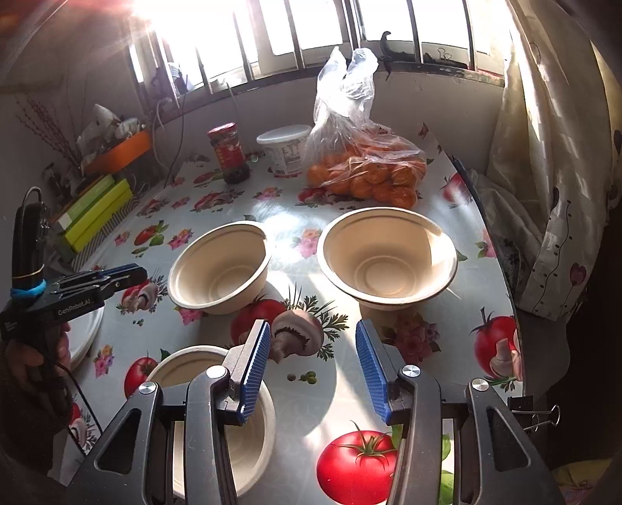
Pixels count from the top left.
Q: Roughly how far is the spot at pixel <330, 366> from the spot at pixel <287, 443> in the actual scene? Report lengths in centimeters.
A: approx 7.8 cm
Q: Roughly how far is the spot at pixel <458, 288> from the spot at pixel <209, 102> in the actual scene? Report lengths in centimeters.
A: approx 73.6 cm
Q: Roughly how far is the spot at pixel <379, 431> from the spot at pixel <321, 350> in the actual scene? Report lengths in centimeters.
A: approx 9.1 cm
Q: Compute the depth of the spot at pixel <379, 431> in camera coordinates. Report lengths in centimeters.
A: I'd estimate 14.8 cm.
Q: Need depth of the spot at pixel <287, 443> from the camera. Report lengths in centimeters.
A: That's 15.4 cm.
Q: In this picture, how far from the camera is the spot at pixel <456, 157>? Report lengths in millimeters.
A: About 479 mm from the camera.
